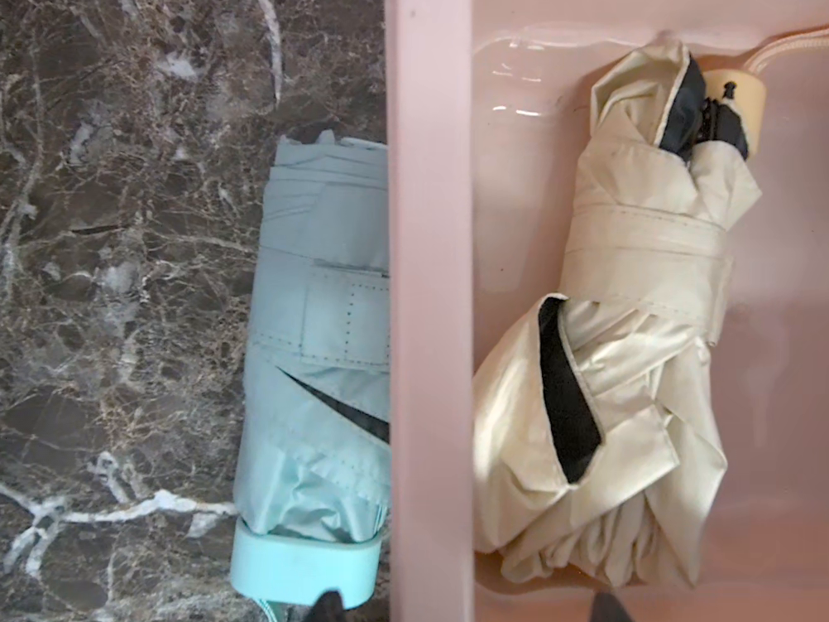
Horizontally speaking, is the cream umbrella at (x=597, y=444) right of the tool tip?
yes

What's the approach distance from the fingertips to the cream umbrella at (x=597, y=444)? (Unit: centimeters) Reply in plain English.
That'd be 6.5 cm.

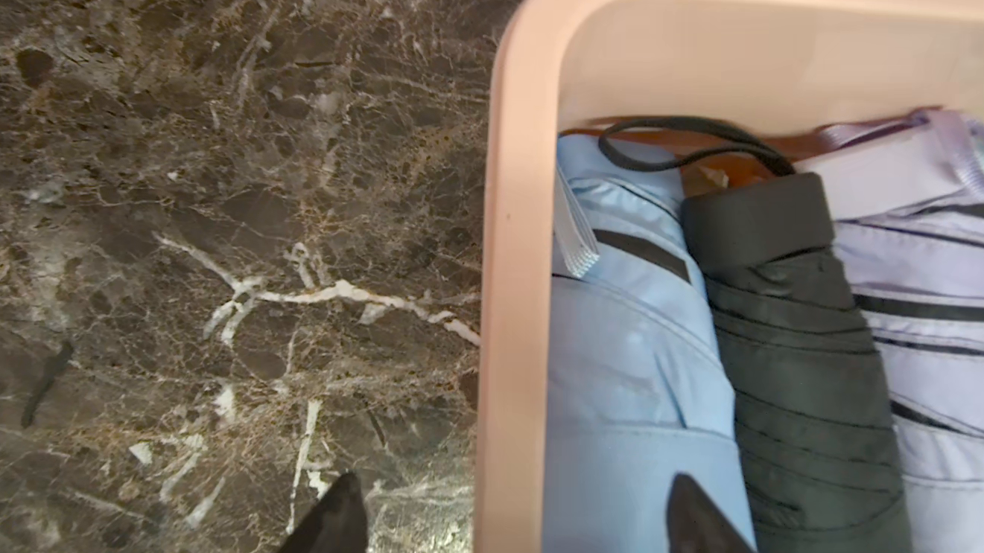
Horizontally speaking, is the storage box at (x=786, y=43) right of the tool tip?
yes

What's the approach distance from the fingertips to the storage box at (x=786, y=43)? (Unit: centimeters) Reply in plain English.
That'd be 7.0 cm.

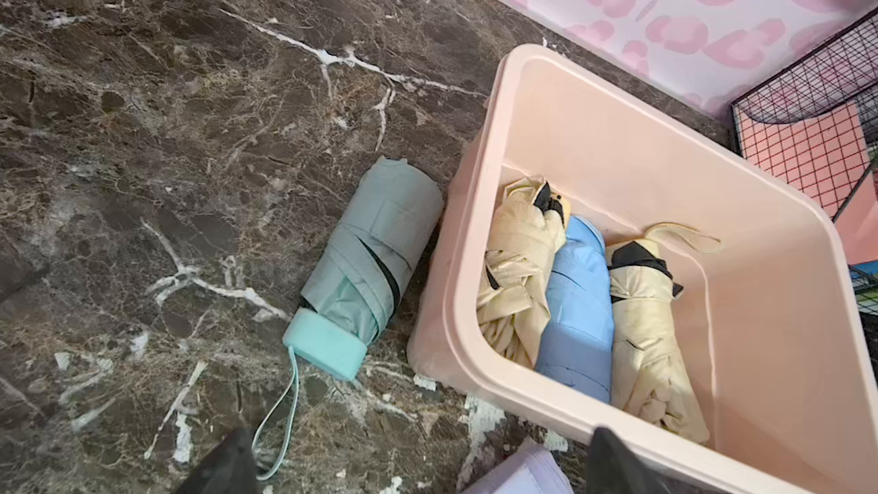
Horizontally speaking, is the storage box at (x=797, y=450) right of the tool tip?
yes

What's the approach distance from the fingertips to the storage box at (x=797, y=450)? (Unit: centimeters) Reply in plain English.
That'd be 13.4 cm.

